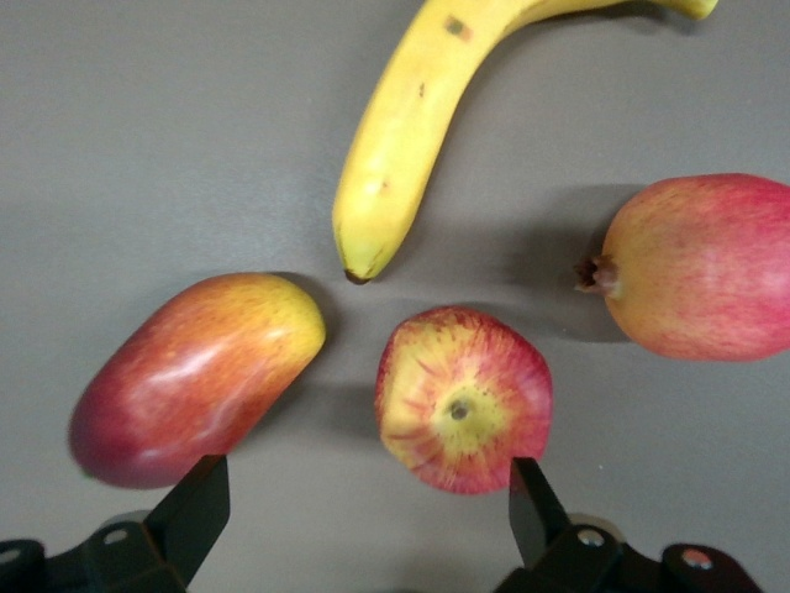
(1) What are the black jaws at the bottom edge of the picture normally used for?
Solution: Gripping and picking up objects
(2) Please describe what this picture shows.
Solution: A banana, a mango, an apple and a pomegranate lie on a plain grey surface, with two black gripper fingers at the bottom edge.
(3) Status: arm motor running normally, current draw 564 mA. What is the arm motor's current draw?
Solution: The arm motor is drawing 564 mA.
(4) In tool terms, how much left/right and up/down until the tool tip points at the mango @ (198, 370)? [cm] Reply in plain English.
Solution: 6.7 centimetres to the left and 3.4 centimetres up, roughly.
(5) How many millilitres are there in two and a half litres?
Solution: 2,500 millilitres
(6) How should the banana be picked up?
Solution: Gently, without squeezing, to avoid bruising
